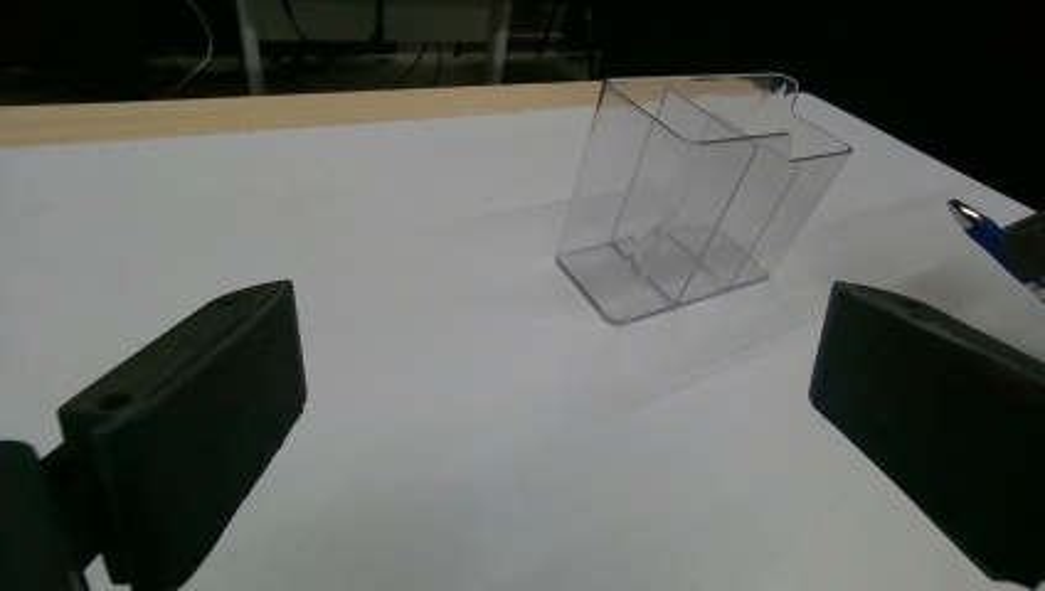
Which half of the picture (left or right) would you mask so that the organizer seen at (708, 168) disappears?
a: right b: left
a
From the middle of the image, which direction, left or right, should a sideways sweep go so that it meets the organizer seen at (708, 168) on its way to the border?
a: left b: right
b
